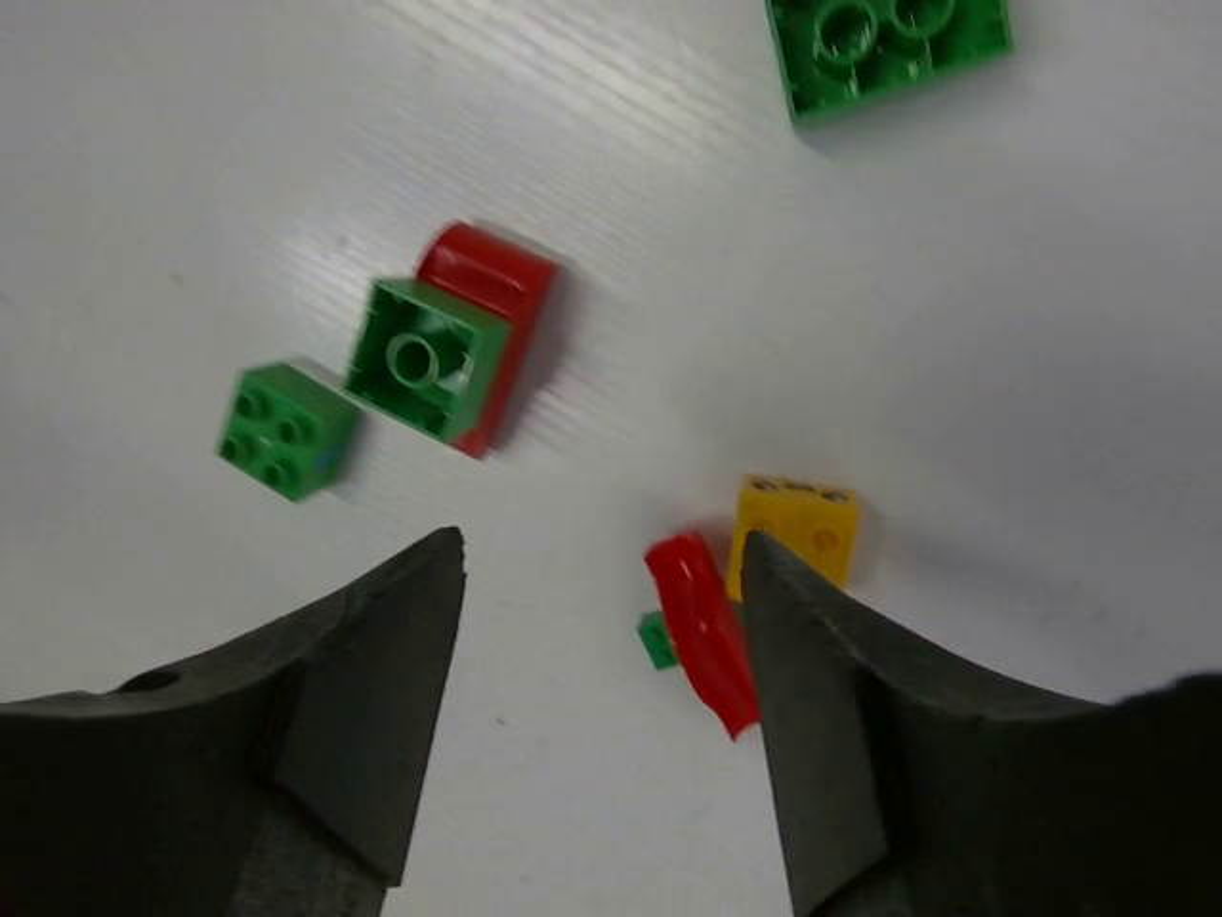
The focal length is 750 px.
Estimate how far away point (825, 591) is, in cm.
10.9
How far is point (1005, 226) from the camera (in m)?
0.185
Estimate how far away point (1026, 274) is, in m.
0.187
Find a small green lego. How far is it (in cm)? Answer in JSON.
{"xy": [287, 430], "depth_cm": 22.9}
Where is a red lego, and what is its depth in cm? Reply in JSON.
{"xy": [701, 631], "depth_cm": 20.9}
